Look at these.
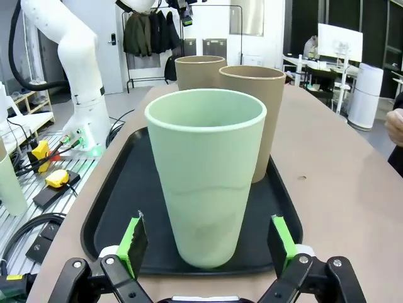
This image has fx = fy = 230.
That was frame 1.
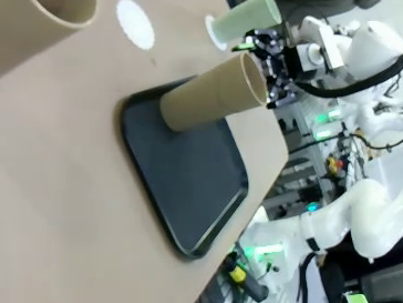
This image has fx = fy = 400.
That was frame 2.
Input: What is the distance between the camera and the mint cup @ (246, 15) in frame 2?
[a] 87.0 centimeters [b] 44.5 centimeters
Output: a
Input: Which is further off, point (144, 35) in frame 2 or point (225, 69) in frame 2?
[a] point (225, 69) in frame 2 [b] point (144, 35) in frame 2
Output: b
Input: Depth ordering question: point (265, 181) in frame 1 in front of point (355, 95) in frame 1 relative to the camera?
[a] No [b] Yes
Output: b
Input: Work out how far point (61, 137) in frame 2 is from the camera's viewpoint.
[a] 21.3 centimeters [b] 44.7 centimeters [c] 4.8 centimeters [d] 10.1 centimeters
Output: b
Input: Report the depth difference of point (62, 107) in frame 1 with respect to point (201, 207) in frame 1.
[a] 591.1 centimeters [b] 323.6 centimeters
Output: b
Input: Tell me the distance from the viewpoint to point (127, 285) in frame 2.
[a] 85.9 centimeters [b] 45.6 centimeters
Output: b
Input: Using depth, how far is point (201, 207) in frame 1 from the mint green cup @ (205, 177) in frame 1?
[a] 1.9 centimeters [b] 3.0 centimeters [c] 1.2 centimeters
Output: b
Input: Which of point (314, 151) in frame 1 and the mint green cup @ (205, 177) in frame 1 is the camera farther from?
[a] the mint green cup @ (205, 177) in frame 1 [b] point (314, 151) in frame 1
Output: b
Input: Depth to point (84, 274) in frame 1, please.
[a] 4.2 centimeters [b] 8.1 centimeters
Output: b
